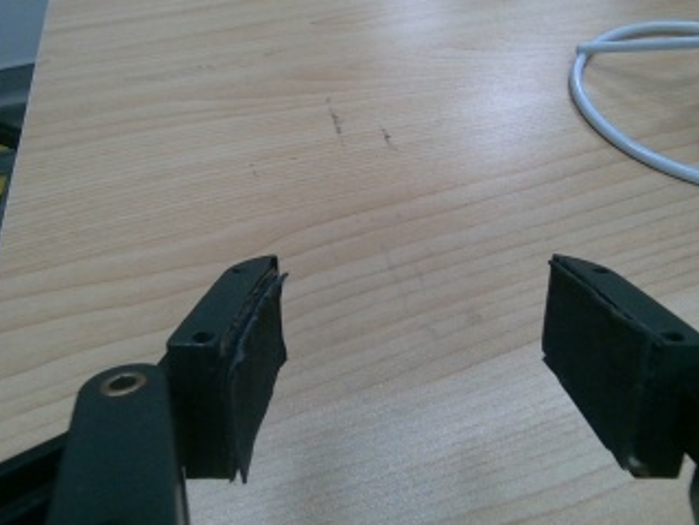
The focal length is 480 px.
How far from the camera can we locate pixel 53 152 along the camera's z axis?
0.230m

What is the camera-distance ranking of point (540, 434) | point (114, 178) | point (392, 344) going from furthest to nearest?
point (114, 178) > point (392, 344) > point (540, 434)

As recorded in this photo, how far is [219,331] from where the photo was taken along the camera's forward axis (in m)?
0.072

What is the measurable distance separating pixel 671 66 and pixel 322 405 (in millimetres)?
257

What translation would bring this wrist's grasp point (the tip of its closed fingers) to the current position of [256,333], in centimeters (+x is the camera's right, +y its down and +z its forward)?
(-3.0, 1.0, -2.8)

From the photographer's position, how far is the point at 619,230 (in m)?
0.183

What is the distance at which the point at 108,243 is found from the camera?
19.3 centimetres

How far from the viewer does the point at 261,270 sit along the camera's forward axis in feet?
0.309

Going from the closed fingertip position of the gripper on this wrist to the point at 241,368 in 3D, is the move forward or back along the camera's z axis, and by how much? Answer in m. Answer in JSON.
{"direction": "back", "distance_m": 0.036}

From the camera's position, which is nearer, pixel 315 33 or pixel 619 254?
pixel 619 254

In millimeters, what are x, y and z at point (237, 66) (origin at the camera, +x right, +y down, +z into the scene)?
(-63, -110, 267)

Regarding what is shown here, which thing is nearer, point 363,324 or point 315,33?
point 363,324

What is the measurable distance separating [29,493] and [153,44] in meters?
0.285

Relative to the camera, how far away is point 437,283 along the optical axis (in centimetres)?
17.3

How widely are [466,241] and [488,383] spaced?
0.058m

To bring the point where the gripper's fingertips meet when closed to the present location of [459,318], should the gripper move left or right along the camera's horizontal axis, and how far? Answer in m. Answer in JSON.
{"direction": "right", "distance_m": 0.025}

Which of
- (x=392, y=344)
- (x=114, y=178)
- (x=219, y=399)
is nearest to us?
(x=219, y=399)

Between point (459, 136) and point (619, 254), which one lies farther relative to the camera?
point (459, 136)

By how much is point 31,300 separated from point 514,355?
6.88 inches

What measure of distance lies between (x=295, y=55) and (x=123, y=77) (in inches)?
3.80

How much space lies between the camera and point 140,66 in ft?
0.891

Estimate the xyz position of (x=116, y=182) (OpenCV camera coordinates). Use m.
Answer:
(-0.104, -0.036, 0.215)

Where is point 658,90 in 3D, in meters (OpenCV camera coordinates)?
(0.159, -0.088, 0.236)

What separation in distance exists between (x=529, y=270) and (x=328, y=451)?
9.7 cm

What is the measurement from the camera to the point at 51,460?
0.064 meters

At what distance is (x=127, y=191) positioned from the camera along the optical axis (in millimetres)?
211

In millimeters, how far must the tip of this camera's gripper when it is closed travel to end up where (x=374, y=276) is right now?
66
